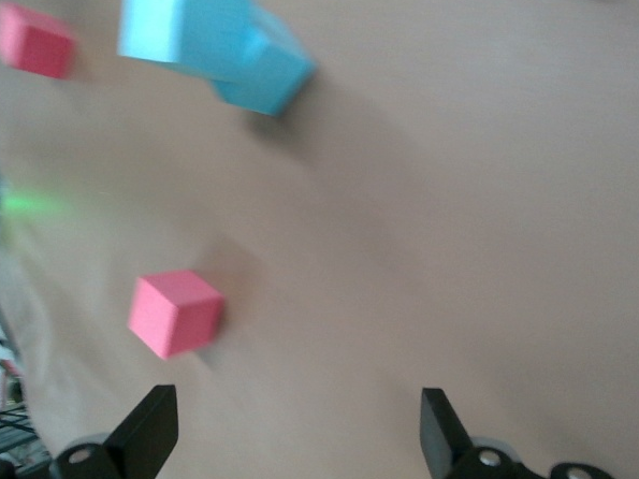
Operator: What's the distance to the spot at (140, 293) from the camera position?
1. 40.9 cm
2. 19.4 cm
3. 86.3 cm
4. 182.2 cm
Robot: 1
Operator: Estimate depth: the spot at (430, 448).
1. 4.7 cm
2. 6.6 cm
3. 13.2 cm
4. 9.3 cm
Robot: 3
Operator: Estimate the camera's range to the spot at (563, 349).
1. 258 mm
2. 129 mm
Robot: 1
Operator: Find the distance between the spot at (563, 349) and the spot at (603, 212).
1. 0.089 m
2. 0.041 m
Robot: 1
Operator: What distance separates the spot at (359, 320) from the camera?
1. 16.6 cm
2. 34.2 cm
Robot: 2
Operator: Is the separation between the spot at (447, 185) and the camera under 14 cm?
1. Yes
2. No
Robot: 2
